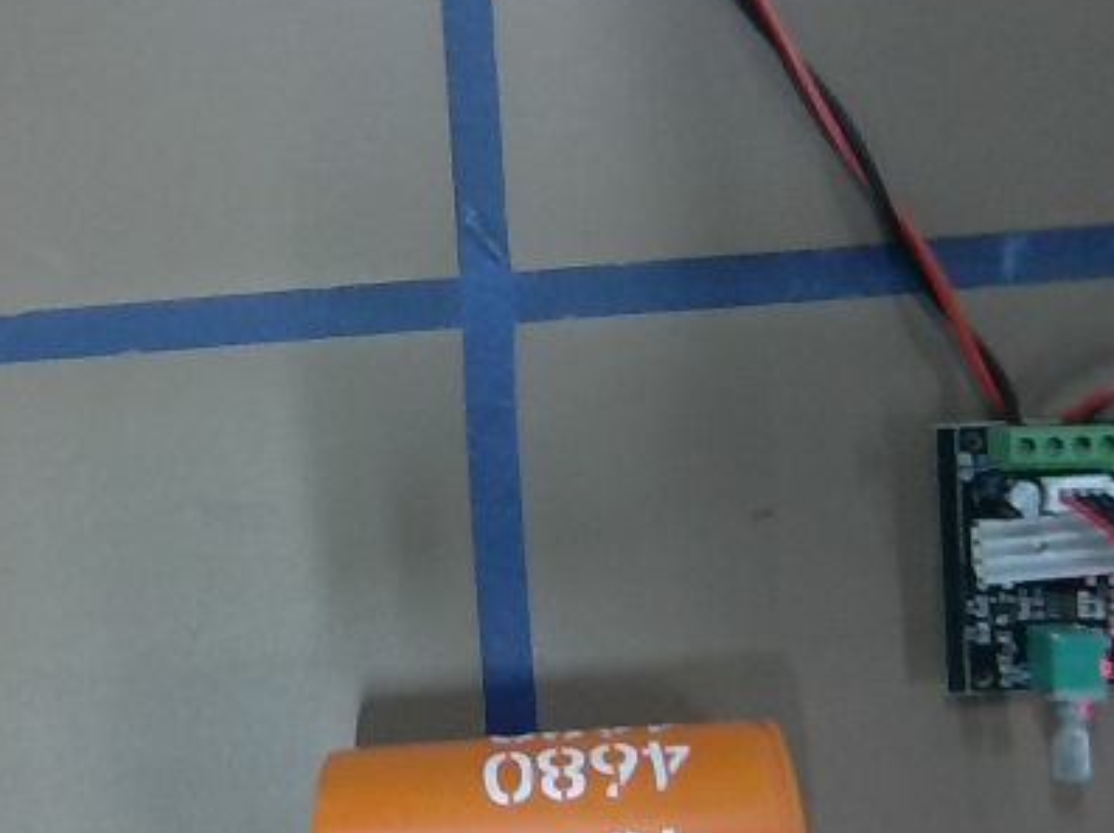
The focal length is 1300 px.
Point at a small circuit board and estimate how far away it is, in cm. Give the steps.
Position in the image: (1036, 579)
Edges: (1032, 424), (1044, 690)
Span in pixels = sqrt((1044 - 1032)^2 + (690 - 424)^2) = 266 px
Physical span ≈ 4.9 cm
Distance from the camera = focal length * physical span / span in pixels = 1300 * 4.9 / 266 = 23.9 cm
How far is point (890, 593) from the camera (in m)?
0.249
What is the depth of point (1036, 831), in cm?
24.7
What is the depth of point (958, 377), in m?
0.248
